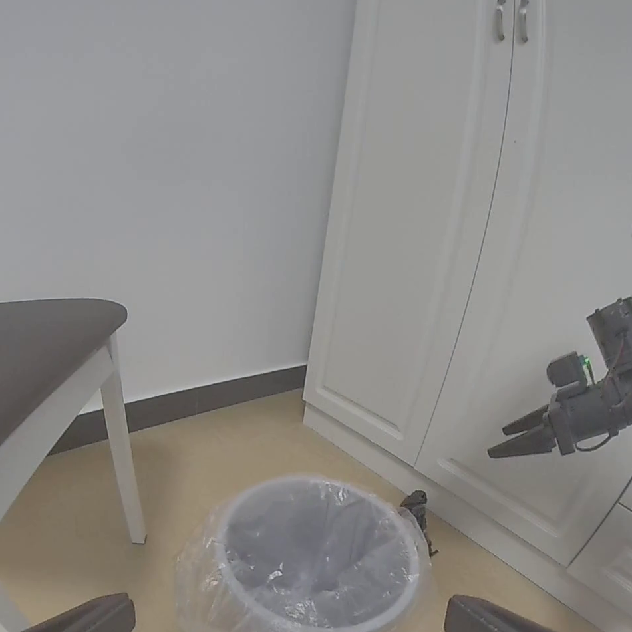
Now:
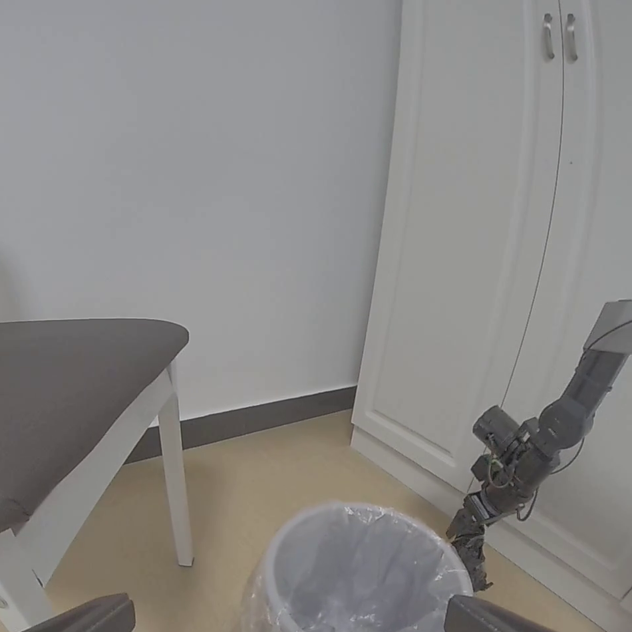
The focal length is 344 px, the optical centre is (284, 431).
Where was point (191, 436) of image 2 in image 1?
[142, 416]
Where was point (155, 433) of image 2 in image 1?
[100, 414]
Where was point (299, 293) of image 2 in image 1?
[249, 273]
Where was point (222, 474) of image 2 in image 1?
[175, 453]
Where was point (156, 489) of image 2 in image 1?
[106, 470]
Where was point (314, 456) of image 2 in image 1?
[266, 434]
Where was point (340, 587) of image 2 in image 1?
[285, 555]
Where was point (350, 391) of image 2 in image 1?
[301, 370]
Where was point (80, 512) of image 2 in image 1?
[16, 480]
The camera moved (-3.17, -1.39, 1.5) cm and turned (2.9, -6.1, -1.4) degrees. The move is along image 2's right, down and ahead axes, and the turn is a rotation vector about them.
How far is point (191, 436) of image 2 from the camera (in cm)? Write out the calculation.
In image 1: (142, 416)
Lens distortion: too large to triangulate
Depth by eye ≈ 95.6 cm
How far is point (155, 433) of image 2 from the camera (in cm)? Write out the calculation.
In image 1: (100, 414)
Lens distortion: too large to triangulate
Depth by eye ≈ 89.2 cm
